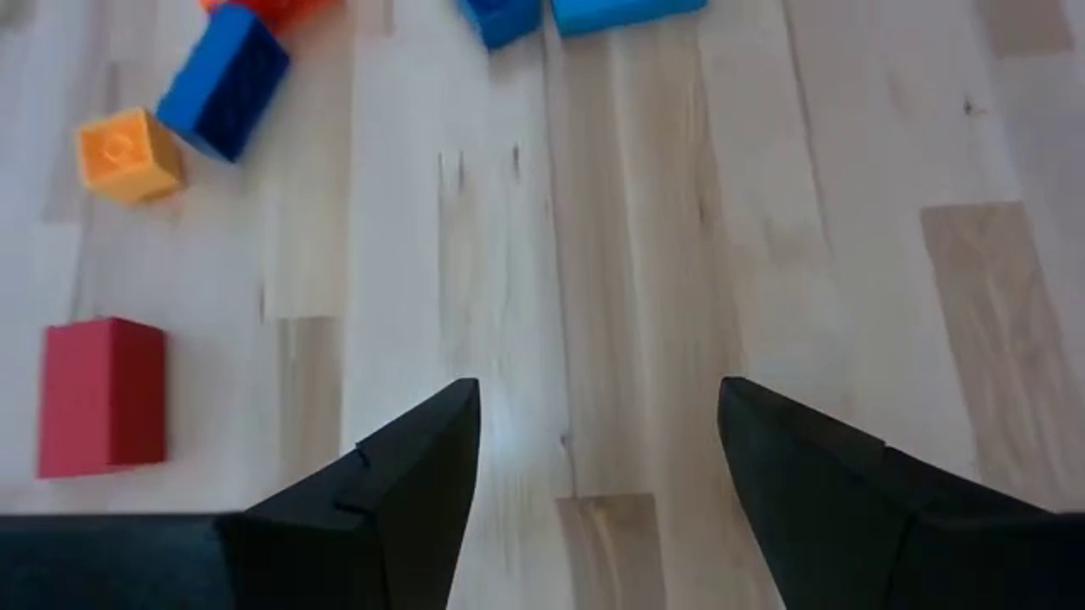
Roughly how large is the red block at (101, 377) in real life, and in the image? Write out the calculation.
Real span ~ 6.1 cm
Edges: (101, 319), (101, 473)
Span in pixels = 473 - 319 = 154 px
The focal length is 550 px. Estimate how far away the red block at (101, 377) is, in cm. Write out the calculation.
Depth = focal length * real span / span in pixels = 550 * 6.1 / 154 = 21.8 cm
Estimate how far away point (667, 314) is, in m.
0.240
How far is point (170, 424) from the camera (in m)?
0.240
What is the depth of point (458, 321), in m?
0.244
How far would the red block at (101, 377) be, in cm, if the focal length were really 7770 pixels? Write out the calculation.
Depth = focal length * real span / span in pixels = 7770 * 6.1 / 154 = 307.8 cm
